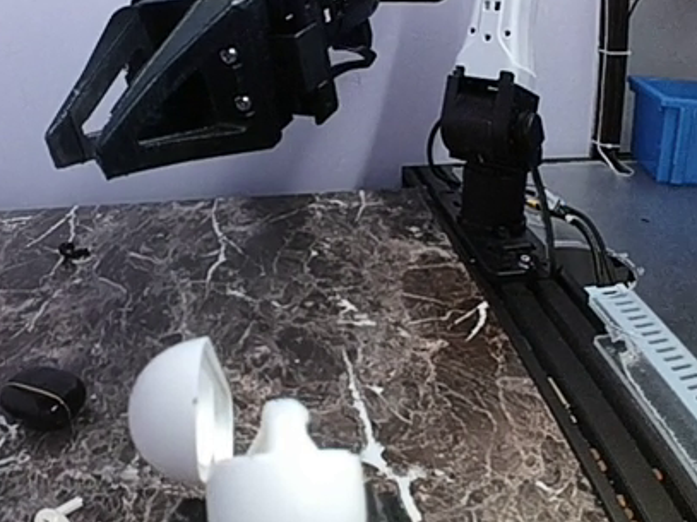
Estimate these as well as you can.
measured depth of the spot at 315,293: 0.472 m.
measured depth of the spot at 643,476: 0.284 m.
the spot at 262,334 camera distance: 0.419 m.
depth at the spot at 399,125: 0.737 m.
